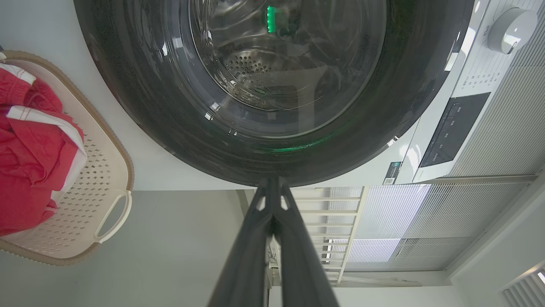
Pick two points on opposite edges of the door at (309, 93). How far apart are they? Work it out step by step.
Real span: about 47.0 cm
Edges: (113, 93), (437, 93)
Apparent span = 437 - 113 = 324 px
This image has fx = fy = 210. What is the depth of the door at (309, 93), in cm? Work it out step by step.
Depth = focal length * real span / apparent span = 210 * 47.0 / 324 = 30.5 cm
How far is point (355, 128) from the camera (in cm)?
33.7
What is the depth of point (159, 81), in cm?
30.9
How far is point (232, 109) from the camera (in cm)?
38.1
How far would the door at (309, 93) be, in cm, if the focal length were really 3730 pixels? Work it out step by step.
Depth = focal length * real span / apparent span = 3730 * 47.0 / 324 = 541.1 cm
